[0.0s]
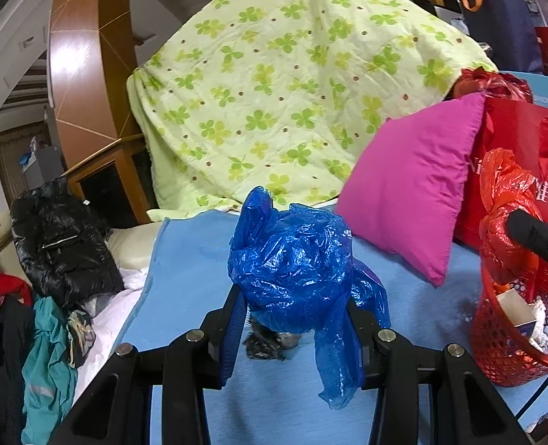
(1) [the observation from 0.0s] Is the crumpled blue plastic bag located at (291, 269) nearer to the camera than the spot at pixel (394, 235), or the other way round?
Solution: The crumpled blue plastic bag located at (291, 269)
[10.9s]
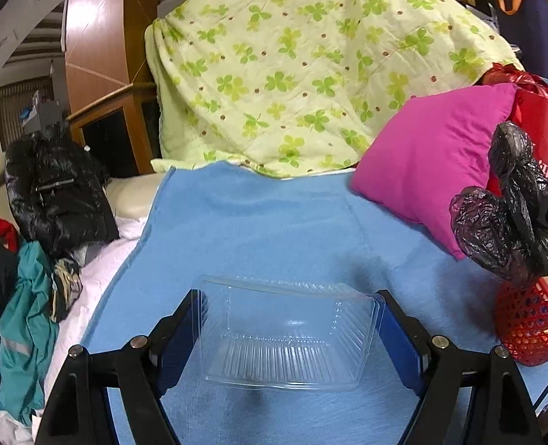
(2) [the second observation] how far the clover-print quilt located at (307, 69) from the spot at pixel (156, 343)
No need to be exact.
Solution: ~1061 mm
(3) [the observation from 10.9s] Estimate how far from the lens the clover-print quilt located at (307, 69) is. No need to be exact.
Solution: ~860 mm
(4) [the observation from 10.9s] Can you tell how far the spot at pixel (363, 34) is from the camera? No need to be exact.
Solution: ~643 mm
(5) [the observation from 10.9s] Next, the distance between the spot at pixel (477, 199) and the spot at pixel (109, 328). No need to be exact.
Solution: ~534 mm
